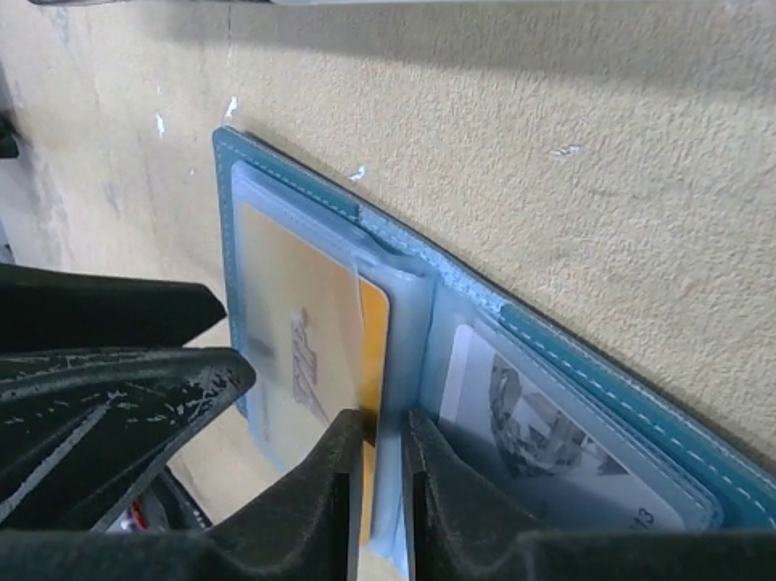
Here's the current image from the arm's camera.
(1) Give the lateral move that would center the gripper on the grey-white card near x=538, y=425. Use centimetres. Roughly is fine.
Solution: 3 centimetres right.
